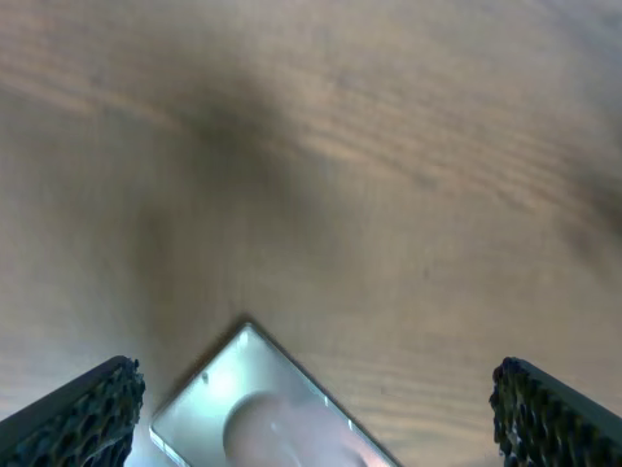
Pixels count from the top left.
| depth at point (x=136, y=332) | 24.0 cm |
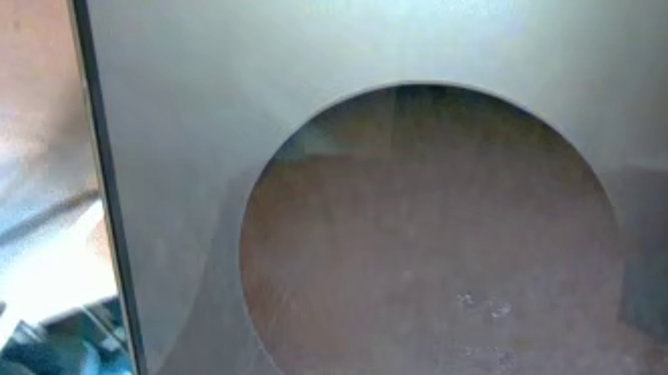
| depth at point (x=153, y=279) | 8.9 cm |
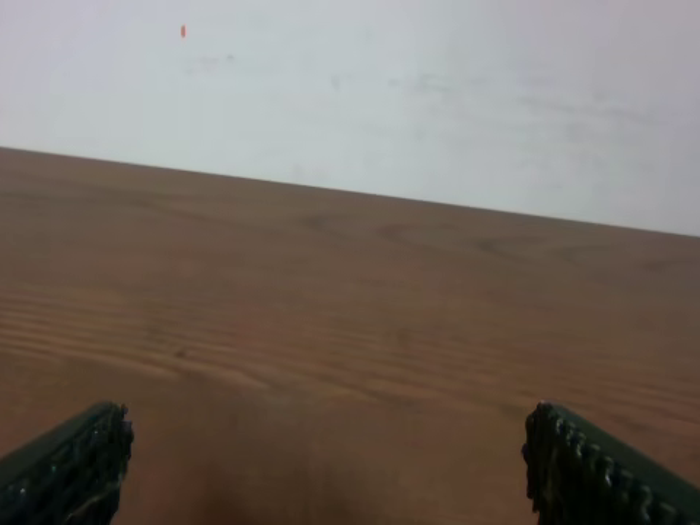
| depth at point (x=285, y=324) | 37.4 cm |
